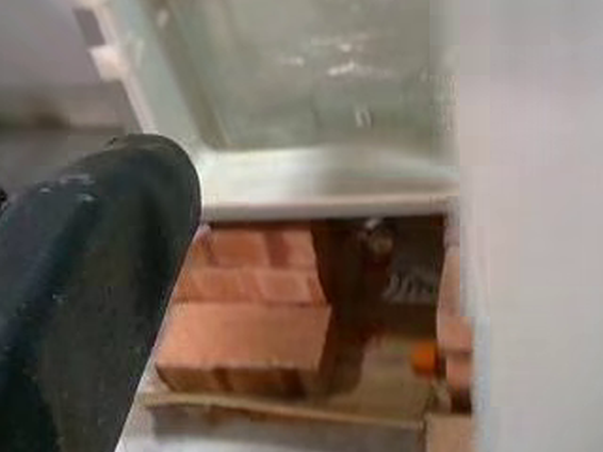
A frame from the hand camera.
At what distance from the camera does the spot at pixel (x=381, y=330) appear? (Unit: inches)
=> 39.0 inches
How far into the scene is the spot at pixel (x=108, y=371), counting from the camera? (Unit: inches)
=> 3.1 inches
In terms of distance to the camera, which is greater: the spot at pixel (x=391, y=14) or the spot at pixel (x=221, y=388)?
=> the spot at pixel (x=221, y=388)
